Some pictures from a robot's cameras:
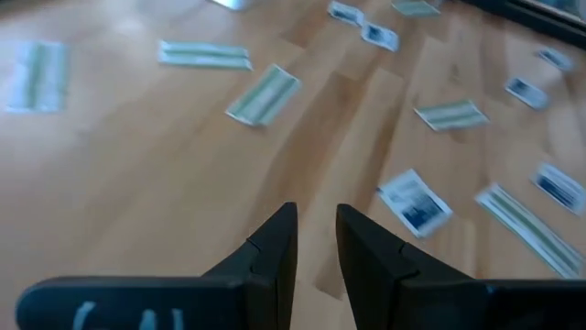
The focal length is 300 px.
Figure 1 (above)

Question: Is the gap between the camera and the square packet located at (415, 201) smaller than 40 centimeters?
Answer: yes

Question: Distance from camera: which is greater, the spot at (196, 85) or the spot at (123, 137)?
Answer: the spot at (196, 85)

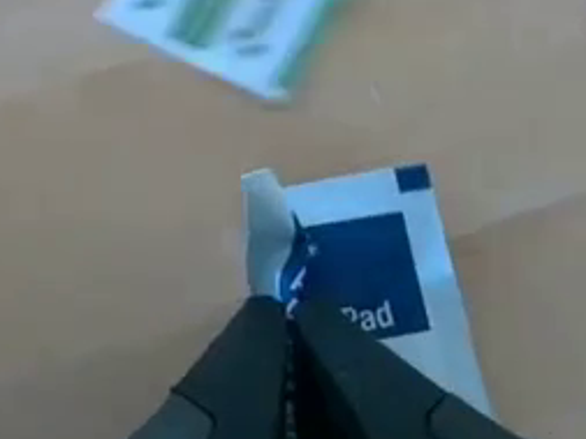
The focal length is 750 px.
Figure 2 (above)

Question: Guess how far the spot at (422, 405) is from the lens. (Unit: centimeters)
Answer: 7.4 centimeters

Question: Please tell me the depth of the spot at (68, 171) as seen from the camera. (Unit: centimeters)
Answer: 11.4 centimeters

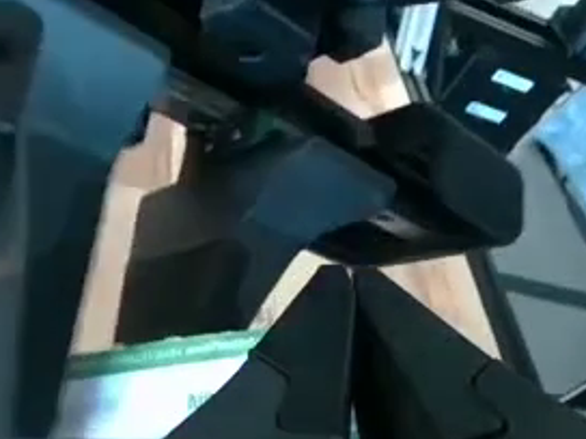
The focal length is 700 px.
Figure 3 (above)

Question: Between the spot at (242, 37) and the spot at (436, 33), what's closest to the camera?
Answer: the spot at (242, 37)

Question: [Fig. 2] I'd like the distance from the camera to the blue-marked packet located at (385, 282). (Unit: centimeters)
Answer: 11.1 centimeters

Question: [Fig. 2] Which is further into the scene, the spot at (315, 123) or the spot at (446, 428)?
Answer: the spot at (315, 123)

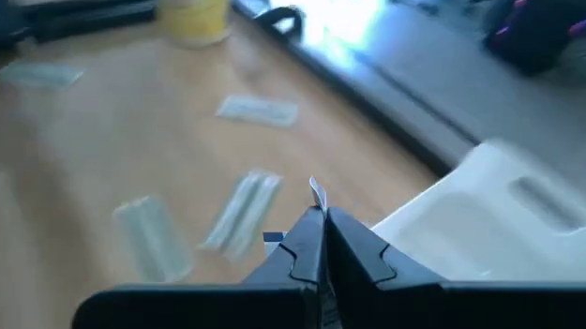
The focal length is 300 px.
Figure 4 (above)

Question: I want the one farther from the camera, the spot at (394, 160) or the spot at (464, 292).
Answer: the spot at (394, 160)

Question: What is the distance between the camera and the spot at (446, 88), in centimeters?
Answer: 182.8 centimeters

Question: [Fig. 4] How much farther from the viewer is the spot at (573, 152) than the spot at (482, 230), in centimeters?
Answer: 129.2 centimeters

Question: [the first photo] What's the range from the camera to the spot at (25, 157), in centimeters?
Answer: 20.0 centimeters

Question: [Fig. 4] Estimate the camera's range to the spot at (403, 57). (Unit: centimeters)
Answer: 200.6 centimeters

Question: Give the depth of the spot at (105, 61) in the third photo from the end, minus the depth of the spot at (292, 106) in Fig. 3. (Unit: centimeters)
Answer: -3.0 centimeters

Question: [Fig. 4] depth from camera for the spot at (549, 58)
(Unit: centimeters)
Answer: 183.2 centimeters

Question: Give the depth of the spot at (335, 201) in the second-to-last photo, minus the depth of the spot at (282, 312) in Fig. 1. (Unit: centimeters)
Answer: 7.9 centimeters

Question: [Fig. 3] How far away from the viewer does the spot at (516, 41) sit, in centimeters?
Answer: 65.5 centimeters

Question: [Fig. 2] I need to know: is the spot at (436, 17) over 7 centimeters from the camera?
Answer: yes

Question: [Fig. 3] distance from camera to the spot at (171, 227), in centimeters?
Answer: 15.4 centimeters

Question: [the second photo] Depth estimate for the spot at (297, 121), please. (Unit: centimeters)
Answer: 12.0 centimeters

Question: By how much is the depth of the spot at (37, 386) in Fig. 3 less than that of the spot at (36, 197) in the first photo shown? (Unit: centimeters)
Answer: 7.8 centimeters

